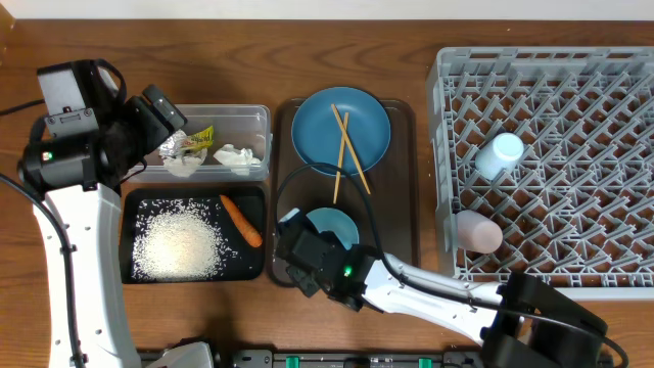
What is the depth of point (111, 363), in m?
0.384
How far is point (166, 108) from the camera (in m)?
0.624
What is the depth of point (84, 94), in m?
0.490
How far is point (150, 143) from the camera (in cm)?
61.6
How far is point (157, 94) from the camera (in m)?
0.625
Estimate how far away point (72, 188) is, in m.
0.429
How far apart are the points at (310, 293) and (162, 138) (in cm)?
34.2
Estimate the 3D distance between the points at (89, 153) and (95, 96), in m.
0.098
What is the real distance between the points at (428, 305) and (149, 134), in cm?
41.0
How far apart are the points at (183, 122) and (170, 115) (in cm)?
2.0
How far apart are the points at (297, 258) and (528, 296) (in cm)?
31.4
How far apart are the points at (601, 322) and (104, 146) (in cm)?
51.5
